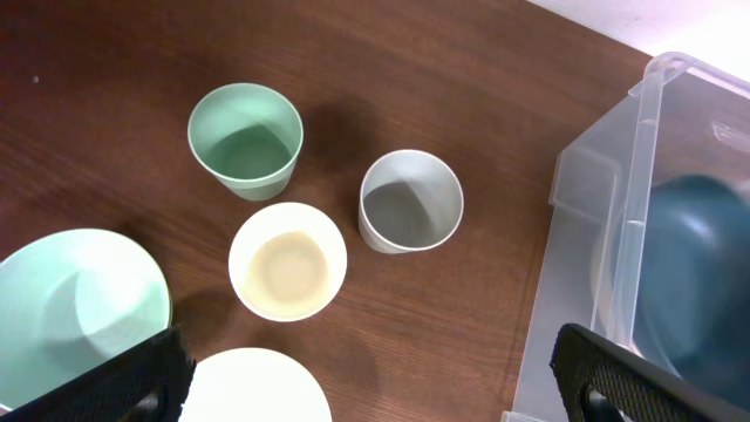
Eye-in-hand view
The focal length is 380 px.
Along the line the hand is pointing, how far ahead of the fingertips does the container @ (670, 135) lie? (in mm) ~278 millimetres
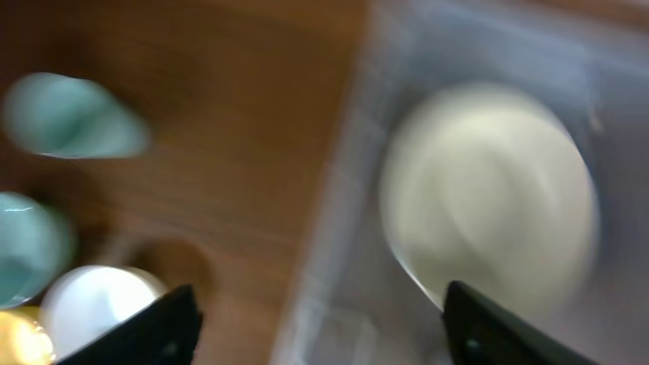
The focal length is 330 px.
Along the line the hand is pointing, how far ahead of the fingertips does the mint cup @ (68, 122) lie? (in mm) ~276 millimetres
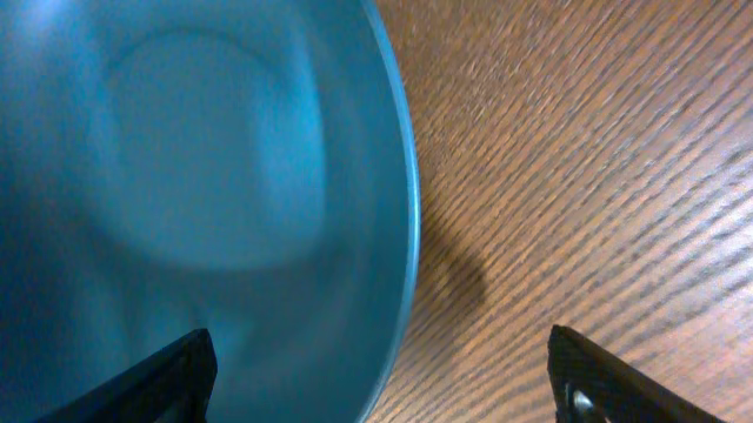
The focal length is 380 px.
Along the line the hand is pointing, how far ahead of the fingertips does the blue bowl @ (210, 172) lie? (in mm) ~67 millimetres
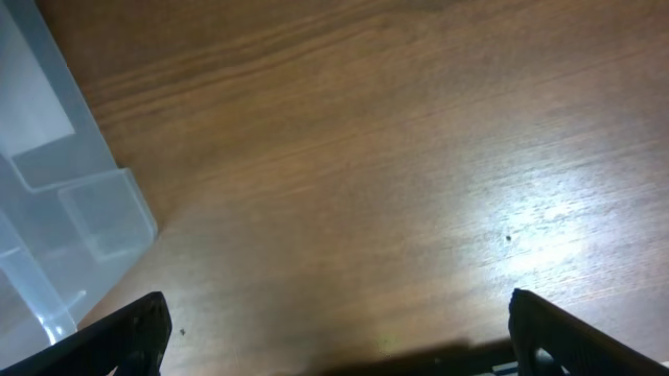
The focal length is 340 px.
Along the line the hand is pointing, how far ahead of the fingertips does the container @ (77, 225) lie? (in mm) ~195 millimetres
